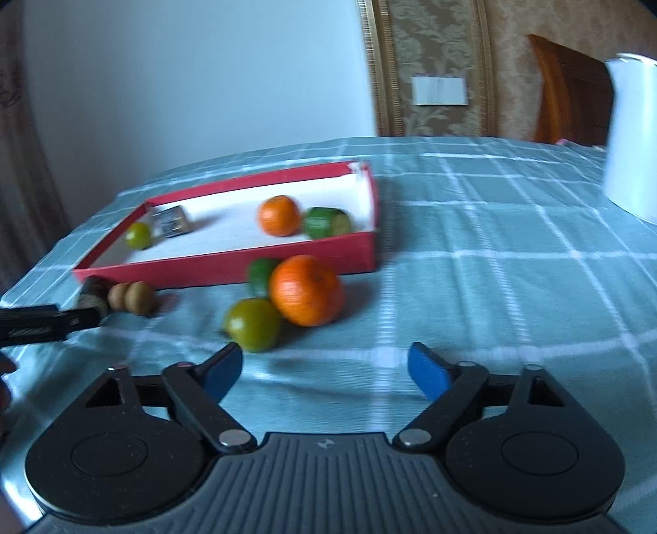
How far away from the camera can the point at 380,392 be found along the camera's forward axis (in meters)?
0.14

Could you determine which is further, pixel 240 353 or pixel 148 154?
pixel 148 154

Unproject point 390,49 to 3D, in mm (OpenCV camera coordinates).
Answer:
(177, -614, 663)

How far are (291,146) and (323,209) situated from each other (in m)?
0.46

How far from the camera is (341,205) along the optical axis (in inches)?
13.05

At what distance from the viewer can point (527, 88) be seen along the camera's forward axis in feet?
2.51

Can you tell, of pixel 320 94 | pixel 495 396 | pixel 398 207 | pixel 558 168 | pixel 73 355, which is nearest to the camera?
pixel 495 396

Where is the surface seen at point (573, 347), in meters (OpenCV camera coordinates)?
(0.150, 0.045, 0.137)

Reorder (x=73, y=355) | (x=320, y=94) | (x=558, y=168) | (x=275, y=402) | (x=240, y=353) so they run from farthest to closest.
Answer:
(x=320, y=94)
(x=558, y=168)
(x=73, y=355)
(x=275, y=402)
(x=240, y=353)

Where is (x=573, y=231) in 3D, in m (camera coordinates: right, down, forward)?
(0.252, -0.044, 0.236)

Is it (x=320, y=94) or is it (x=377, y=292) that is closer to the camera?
(x=377, y=292)

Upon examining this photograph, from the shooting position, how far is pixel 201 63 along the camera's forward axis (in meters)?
0.70

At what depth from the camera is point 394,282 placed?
21.5cm

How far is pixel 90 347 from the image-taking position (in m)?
0.20

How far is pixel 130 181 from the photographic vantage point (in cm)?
87.8

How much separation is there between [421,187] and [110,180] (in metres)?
1.05

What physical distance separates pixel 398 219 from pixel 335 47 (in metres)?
0.74

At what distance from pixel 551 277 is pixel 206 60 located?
97.4cm

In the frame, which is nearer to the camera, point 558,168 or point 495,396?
point 495,396

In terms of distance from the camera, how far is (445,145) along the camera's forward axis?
516 mm

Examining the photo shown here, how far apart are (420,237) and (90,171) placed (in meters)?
1.15

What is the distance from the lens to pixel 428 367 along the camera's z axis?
0.10 meters

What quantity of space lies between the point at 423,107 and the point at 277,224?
2.409 feet
